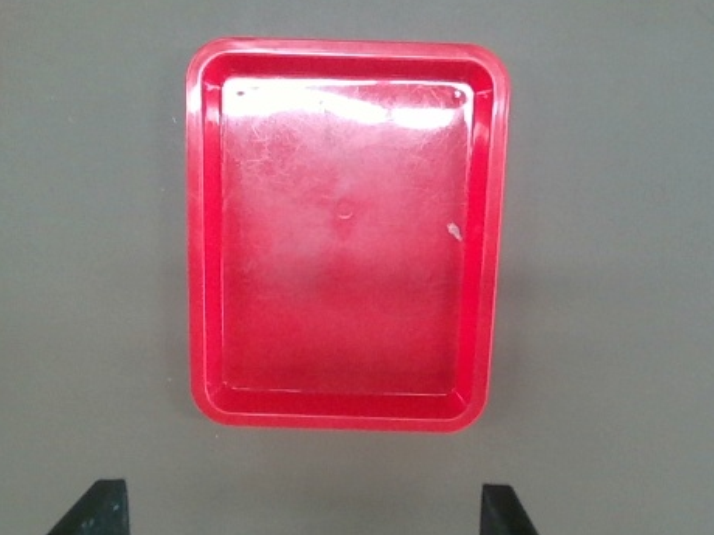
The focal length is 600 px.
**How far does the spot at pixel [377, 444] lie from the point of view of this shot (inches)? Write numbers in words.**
twenty-two inches

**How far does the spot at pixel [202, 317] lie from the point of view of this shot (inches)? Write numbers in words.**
twenty inches

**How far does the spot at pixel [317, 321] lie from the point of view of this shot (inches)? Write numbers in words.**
twenty-two inches

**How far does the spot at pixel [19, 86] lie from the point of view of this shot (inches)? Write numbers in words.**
twenty inches

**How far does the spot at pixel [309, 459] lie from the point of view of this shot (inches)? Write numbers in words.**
twenty-three inches

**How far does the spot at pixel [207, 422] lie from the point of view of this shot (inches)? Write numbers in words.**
twenty-two inches

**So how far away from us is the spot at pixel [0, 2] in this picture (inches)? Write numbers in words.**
twenty inches

